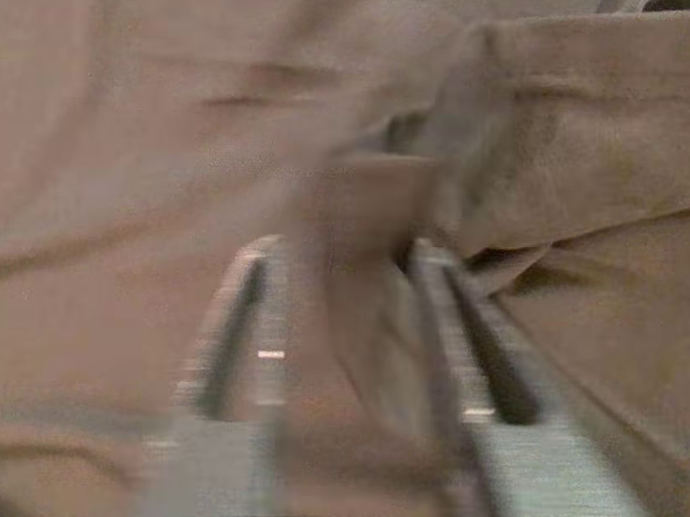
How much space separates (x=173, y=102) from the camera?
19.5 cm

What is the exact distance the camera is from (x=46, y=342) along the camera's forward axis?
0.627ft

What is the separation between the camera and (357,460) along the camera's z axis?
0.167 m

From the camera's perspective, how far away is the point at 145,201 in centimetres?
19.1

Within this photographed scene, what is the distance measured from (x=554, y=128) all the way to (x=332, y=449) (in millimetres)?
115

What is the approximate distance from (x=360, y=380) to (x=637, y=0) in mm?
150

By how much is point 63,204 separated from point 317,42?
0.363ft

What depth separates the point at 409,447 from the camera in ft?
0.550

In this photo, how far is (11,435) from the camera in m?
0.184

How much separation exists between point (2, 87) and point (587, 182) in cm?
21.2

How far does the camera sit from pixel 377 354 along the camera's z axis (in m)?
0.171

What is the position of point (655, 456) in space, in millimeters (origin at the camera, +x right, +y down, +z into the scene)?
(93, 60, 168)

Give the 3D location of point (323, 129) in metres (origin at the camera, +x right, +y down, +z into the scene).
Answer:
(-0.008, -0.045, 0.189)

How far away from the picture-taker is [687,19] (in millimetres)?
142

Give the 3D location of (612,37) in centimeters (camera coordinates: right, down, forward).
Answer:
(7.0, -5.8, 14.5)

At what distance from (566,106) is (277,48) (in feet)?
0.323

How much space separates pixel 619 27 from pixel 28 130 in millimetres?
201

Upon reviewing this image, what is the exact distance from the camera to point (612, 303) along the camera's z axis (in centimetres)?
16.8
